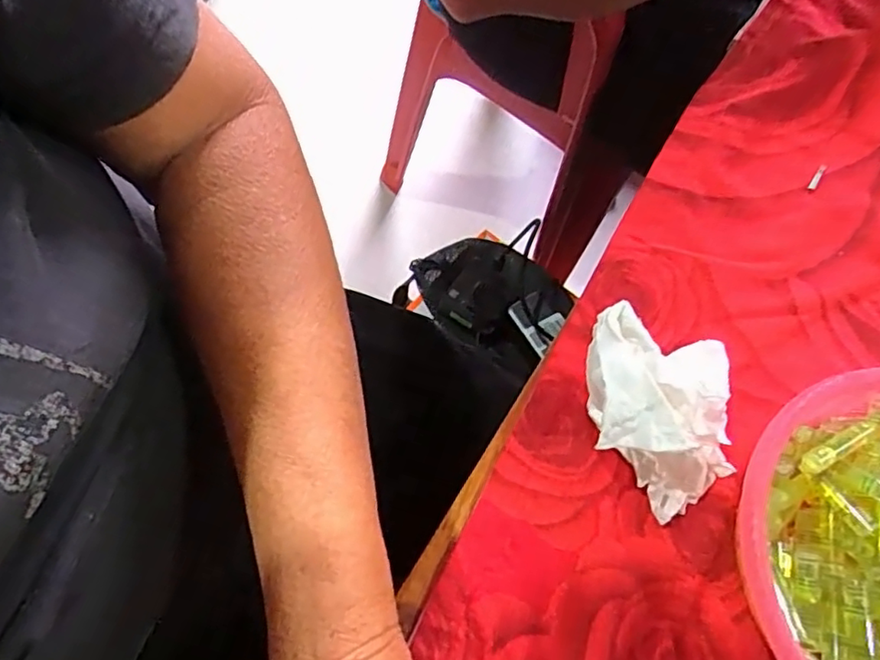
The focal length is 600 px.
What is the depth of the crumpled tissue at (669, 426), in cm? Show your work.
Edges: (622, 300), (662, 524)
Real size ≈ 10.7 cm
Apparent size = √((662 − 622)² + (524 − 300)²) = 228 px
Distance = focal length × real size / apparent size = 600 × 10.7 / 228 = 28.2 cm
